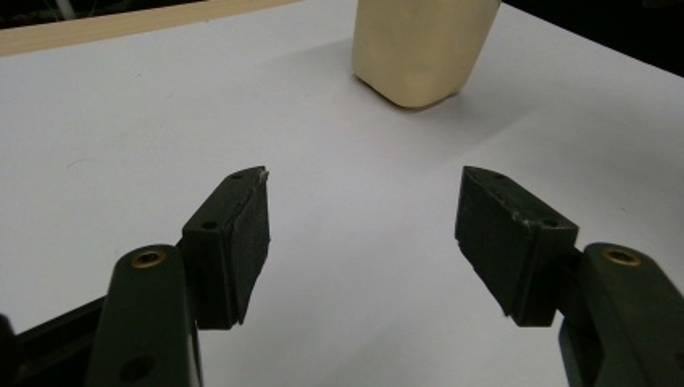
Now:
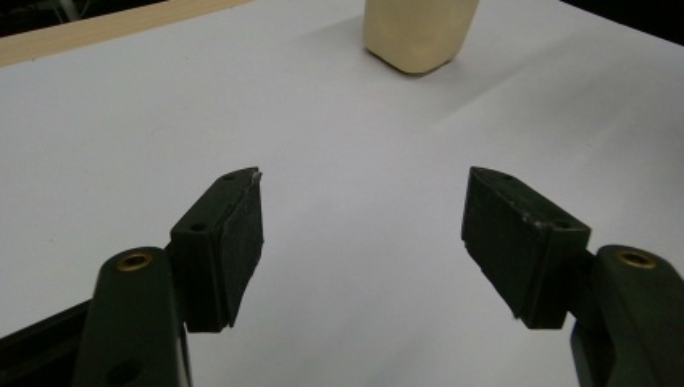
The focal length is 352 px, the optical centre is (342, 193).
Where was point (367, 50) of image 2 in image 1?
[356, 77]
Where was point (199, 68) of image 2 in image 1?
[153, 87]
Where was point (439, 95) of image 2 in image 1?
[438, 135]
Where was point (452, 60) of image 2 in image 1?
[455, 95]
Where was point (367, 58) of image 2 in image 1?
[356, 86]
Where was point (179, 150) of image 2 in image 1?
[102, 191]
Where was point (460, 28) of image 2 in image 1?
[466, 57]
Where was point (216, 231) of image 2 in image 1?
on the gripper
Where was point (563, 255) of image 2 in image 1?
on the gripper
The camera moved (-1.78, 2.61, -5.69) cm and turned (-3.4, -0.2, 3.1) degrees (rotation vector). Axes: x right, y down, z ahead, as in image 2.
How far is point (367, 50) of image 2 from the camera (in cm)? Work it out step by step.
In image 1: (356, 77)
Lens distortion: small
Without the rotation = (356, 77) rotated by (3.4, 0.2, -3.1) degrees = (351, 53)
Parallax in x = 351 - 367 = -16 px
Pixels from centre = 351 - 342 = 9 px
Depth = (focal length * move right - pixels from centre * move ahead) / parallax = (352 * (-1.78) - 9 * (-5.69)) / (-16) = (-626.56 - (-51.21)) / (-16) = -575.35 / (-16) = 36.0 cm
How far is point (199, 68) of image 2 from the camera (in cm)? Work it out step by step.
In image 1: (153, 87)
Lens distortion: small
Without the rotation = (153, 87) rotated by (3.4, 0.2, -3.1) degrees = (145, 75)
Parallax in x = 145 - 199 = -54 px
Pixels from centre = 145 - 342 = -197 px
Depth = (focal length * move right - pixels from centre * move ahead) / parallax = (352 * (-1.78) - (-197) * (-5.69)) / (-54) = (-626.56 - 1120.93) / (-54) = -1747.49 / (-54) = 32.4 cm
